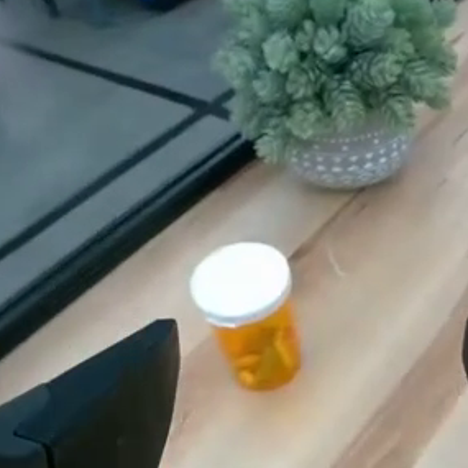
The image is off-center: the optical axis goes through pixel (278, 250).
**Identify the plant and give its position relative to the camera as x, y, z in meters, using the axes x right, y down, z forward.**
(0.032, -0.112, 0.305)

